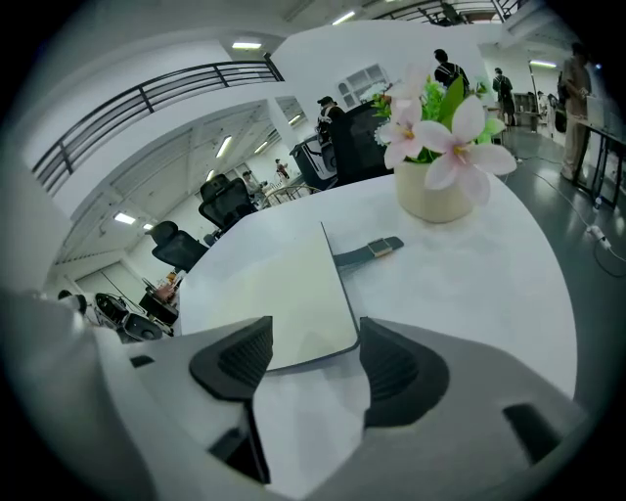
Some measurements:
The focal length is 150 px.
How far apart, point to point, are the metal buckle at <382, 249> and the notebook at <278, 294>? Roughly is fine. The segment joining the metal buckle at <382, 249> and the notebook at <278, 294> has a length of 17 cm.
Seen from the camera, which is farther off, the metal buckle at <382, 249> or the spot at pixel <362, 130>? Of the metal buckle at <382, 249> and the spot at pixel <362, 130>, the one farther from the camera is the spot at pixel <362, 130>.
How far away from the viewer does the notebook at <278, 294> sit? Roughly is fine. The notebook at <278, 294> lies at roughly 22 cm from the camera.
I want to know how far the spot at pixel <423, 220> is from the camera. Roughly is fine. The distance between the lens and the spot at pixel <423, 220> is 19 cm.
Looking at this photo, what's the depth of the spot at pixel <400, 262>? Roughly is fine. The distance between the lens and the spot at pixel <400, 262> is 16 cm.
